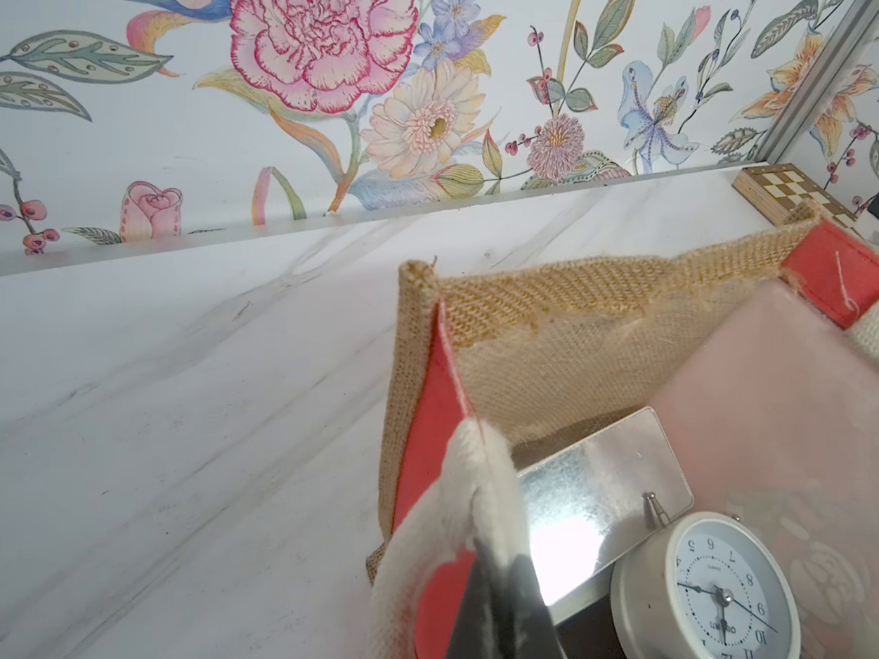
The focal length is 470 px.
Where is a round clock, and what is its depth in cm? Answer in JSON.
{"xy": [701, 596], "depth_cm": 21.4}
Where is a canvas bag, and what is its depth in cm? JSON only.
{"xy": [546, 348], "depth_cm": 18.1}
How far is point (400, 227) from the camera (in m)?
0.497
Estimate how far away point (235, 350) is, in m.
0.366
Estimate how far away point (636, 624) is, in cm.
22.0
